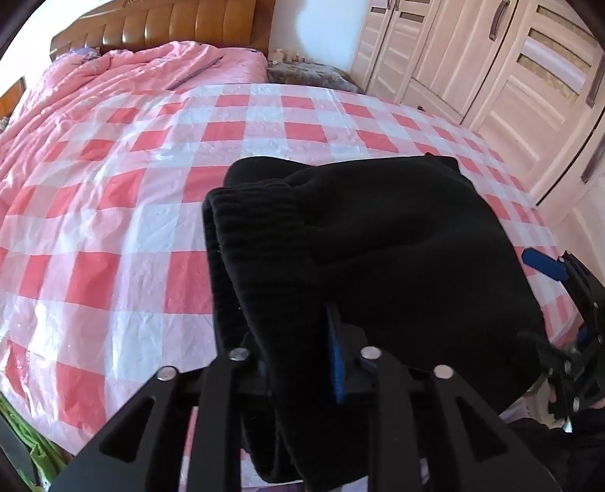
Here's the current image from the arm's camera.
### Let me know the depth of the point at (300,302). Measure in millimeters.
The point at (300,302) sits about 108 mm away.

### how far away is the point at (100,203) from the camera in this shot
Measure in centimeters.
Roughly 19.7 cm from the viewpoint.

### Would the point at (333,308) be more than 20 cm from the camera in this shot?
no

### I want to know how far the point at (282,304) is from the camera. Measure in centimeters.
Looks like 10.5 cm.

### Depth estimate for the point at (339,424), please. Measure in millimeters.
It's 90 mm away.

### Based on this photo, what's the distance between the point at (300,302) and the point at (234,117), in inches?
Approximately 12.5 in.

